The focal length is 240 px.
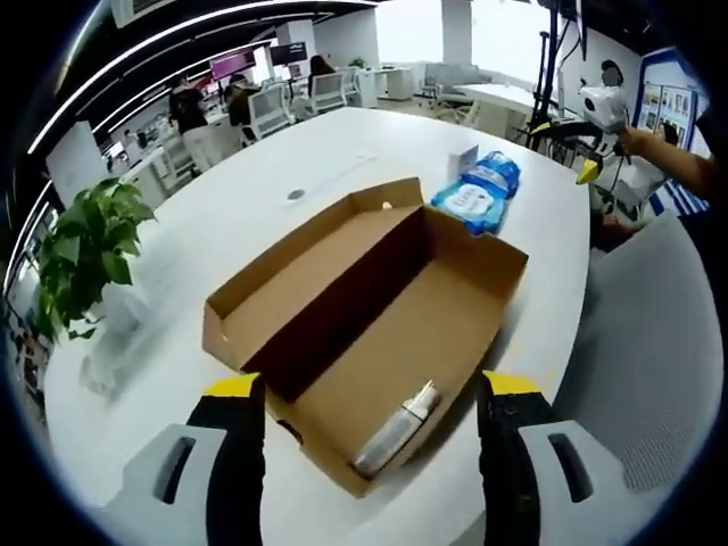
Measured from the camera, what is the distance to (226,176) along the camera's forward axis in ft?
2.135

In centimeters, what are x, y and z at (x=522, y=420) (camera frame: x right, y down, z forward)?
(5.5, 5.5, 6.2)

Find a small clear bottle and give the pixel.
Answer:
[398,436]

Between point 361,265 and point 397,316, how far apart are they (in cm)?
8.9

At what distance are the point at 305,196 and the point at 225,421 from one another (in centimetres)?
49.9

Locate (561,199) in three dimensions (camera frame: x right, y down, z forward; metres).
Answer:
(0.472, -0.177, 0.445)

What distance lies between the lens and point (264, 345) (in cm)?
19.4

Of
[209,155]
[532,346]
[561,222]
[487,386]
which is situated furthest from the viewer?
[209,155]

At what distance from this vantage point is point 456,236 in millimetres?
291

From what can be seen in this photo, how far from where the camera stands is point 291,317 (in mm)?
211

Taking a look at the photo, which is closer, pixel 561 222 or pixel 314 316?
pixel 314 316

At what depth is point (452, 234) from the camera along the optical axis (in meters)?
0.296

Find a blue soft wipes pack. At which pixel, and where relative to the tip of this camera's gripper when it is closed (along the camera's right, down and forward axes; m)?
(478, 193), offset (0.199, -0.193, 0.278)

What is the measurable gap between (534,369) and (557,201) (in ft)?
1.427

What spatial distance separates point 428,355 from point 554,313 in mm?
207

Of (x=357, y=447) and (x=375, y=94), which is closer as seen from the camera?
(x=357, y=447)

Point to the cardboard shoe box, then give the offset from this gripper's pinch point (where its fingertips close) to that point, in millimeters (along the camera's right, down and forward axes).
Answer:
(375,307), offset (6, -2, 184)

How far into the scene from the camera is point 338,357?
272 millimetres

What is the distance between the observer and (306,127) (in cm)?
86.3

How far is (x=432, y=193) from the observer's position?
18.43 inches
